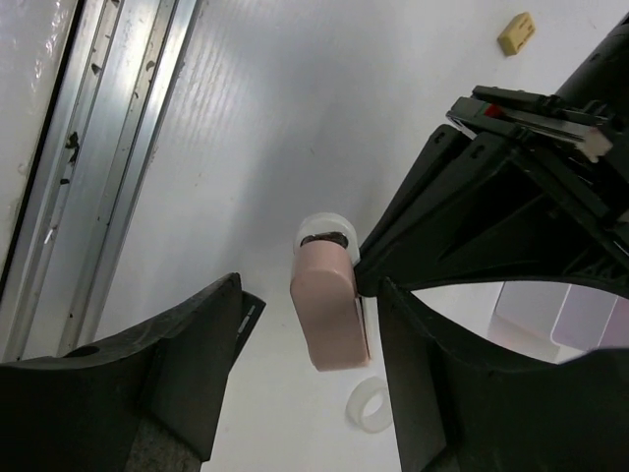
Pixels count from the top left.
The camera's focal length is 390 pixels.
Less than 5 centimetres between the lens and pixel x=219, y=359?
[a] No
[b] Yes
a
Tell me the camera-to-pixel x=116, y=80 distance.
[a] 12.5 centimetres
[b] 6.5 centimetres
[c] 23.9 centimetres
c
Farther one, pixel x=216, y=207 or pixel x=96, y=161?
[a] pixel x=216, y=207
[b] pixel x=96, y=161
a
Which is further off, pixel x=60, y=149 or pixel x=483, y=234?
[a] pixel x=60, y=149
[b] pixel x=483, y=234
a
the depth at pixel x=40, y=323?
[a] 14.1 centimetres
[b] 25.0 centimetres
b
